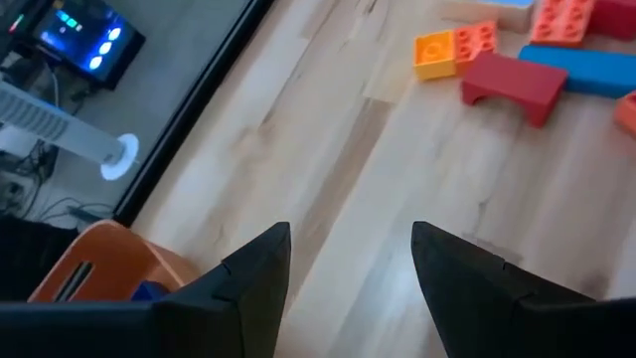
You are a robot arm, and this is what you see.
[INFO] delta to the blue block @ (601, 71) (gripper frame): right: 178 millimeters, up: 52 millimeters, forward: 130 millimeters
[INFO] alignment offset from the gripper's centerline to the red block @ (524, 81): right: 128 millimeters, up: 46 millimeters
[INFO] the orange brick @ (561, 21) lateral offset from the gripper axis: right: 165 millimeters
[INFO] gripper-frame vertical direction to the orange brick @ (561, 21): up
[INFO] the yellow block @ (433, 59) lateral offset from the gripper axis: right: 82 millimeters
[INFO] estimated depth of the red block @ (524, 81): 217 millimeters
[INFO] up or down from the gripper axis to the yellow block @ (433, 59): up
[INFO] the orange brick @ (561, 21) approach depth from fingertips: 162 millimeters
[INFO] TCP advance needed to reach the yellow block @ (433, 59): 186 millimeters
